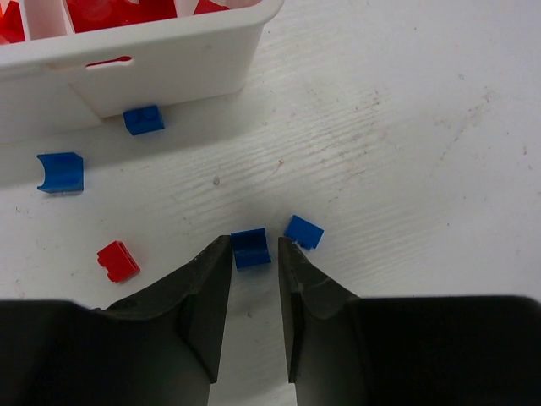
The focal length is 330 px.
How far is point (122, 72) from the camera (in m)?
0.118
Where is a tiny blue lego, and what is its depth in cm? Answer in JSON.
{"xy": [144, 120], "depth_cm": 15.0}
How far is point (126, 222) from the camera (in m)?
0.152
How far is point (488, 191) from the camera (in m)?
0.173
